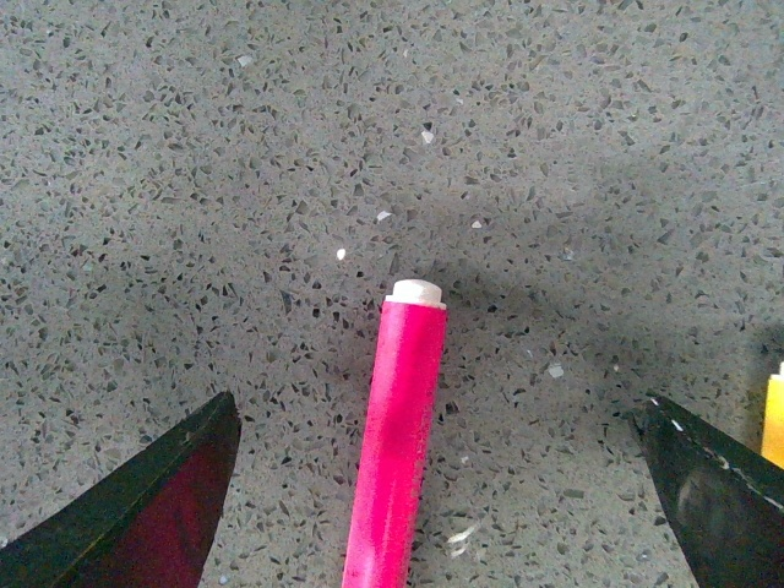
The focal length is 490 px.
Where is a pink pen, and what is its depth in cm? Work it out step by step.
Location: (412, 330)
Endpoints: (365, 431), (427, 440)
Apparent size = √((427 - 365)² + (440 - 431)²) = 63 px
Physical size ≈ 1.5 cm
Distance from the camera = focal length · physical size / apparent size = 490 · 1.5 / 63 = 11.7 cm
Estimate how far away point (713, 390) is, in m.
0.120
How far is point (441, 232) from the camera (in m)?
0.126
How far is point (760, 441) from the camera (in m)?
0.117
